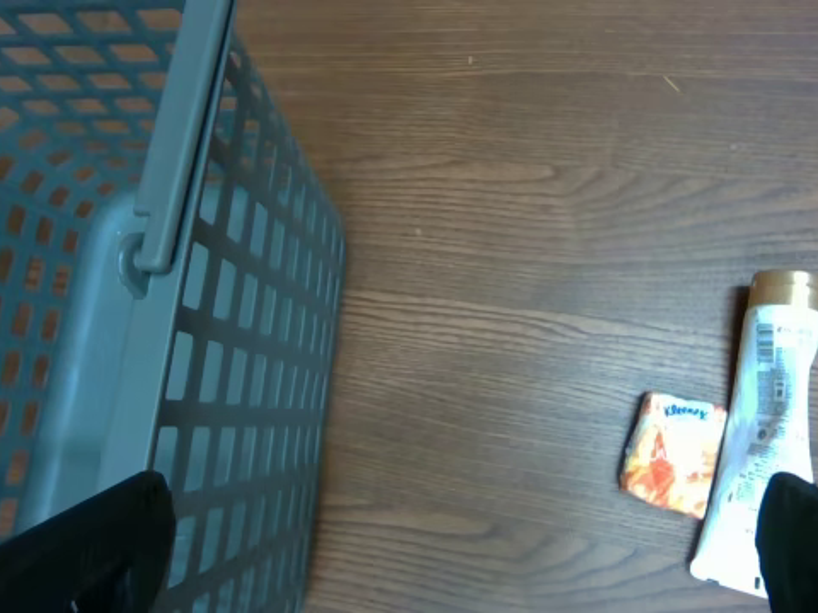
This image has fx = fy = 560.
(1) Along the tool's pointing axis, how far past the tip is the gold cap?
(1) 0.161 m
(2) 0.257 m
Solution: (2) 0.257 m
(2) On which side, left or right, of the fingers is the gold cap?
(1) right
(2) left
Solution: (1) right
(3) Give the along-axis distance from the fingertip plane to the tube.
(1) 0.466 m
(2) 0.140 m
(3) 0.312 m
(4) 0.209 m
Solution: (4) 0.209 m
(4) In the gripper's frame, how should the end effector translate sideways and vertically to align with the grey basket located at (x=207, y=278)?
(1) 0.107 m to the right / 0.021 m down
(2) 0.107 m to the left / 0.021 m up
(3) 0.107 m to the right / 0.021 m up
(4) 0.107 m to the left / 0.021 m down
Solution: (4) 0.107 m to the left / 0.021 m down
